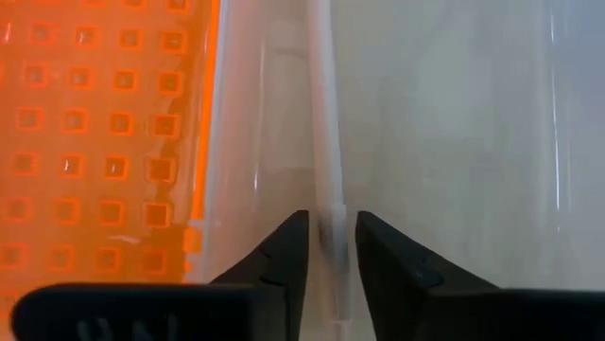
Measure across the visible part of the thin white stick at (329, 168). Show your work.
Real size ≈ 1.0 cm
Endpoints: (315, 170), (341, 168)
Size in the image = √((341 - 315)² + (170 - 168)²) = 26 px
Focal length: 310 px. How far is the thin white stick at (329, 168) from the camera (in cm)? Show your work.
Depth = focal length · real size / size in the image = 310 · 1.0 / 26 = 11.9 cm
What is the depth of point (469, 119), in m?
0.124
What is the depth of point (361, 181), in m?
0.120
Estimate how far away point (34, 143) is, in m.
0.117
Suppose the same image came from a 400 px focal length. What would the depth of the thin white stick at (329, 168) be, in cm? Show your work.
Depth = focal length · real size / size in the image = 400 · 1.0 / 26 = 15.4 cm
